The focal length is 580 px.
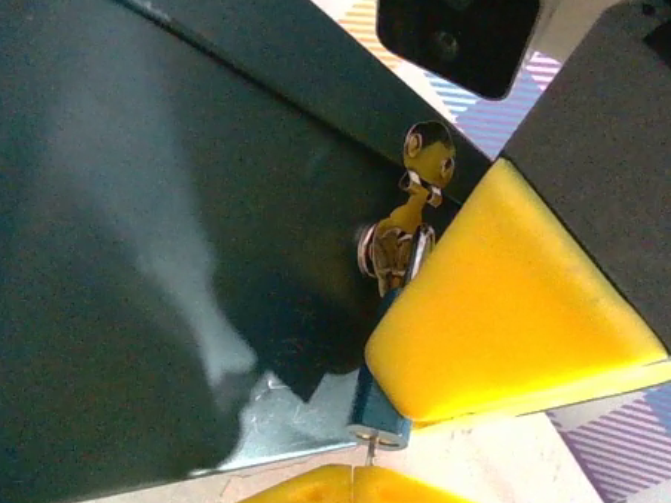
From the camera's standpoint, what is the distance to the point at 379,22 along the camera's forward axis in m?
0.16

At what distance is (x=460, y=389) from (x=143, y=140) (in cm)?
5.7

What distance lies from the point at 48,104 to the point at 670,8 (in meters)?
0.10

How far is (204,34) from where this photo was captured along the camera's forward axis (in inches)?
2.83

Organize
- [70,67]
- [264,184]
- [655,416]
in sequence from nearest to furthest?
1. [70,67]
2. [264,184]
3. [655,416]

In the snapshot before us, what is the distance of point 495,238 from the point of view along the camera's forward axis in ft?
0.28

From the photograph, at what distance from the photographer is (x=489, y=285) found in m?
0.09

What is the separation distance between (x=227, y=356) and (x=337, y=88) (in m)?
0.04

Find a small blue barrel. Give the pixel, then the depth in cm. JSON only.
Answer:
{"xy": [385, 414], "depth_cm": 9.6}

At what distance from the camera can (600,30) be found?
92 mm

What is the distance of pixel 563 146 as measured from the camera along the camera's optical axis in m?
0.09

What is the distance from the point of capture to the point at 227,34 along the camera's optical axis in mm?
74

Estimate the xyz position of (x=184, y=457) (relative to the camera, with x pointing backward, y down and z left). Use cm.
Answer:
(-8.5, 3.1, 2.2)

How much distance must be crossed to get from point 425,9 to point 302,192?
0.09m

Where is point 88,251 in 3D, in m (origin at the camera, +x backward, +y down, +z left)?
(-0.067, 0.000, 0.028)

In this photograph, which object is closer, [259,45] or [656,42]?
[259,45]

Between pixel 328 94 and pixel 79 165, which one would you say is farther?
pixel 328 94

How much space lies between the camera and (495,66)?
0.16 meters
